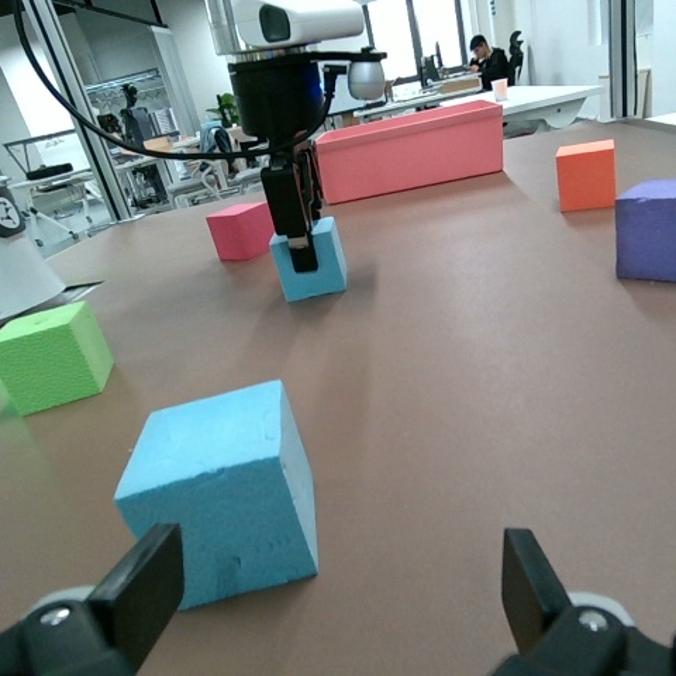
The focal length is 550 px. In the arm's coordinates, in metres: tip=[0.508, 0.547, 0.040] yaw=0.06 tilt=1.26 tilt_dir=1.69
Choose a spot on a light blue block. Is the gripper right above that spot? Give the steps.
Light blue block: pixel (218, 468)
Spot straight below the gripper: (381, 643)
Offset right in the picture ~ -0.046 m
Offset up in the picture ~ 0.032 m
Picture right, in the arm's axes = (cos(yaw), sin(yaw)) = (cos(0.06), sin(0.06)) = (0.998, 0.060)
Picture up, in the arm's axes = (-sin(yaw), cos(yaw)) = (-0.060, 0.998)
Move = offset right * picture right + offset up * picture up = -0.046 * (0.998, 0.060) + 0.032 * (-0.060, 0.998) = (-0.048, 0.029) m
New position = tip + move = (0.508, 0.547) + (-0.048, 0.029) = (0.460, 0.576) m
Distance to move = sqrt((-0.048)**2 + 0.029**2) = 0.056 m
Lined up (within 0.02 m)? 0.056 >= 0.02, so no
